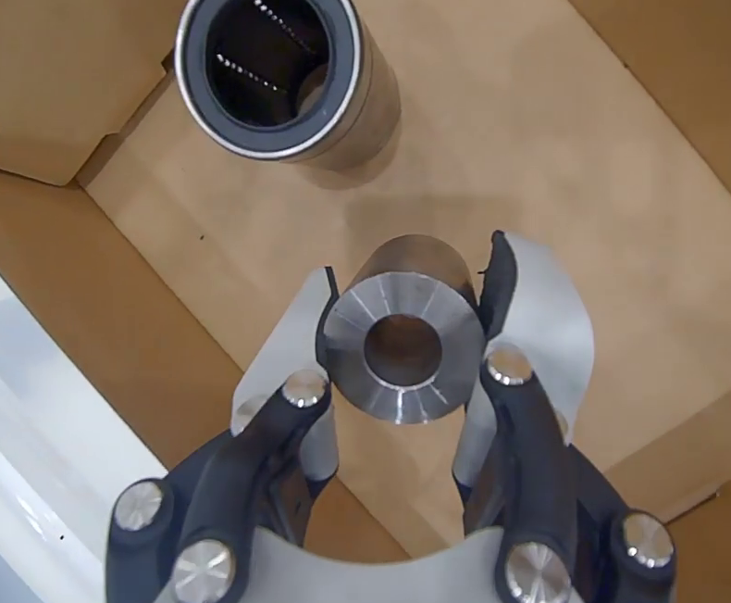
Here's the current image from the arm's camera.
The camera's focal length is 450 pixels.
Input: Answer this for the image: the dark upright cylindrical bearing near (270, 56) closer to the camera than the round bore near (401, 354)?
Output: No.
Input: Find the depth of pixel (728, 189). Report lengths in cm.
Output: 14.7
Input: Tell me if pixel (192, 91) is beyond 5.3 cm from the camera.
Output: Yes.
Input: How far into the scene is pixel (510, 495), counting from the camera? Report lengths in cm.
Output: 6.9
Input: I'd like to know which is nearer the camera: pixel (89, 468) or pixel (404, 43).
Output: pixel (404, 43)
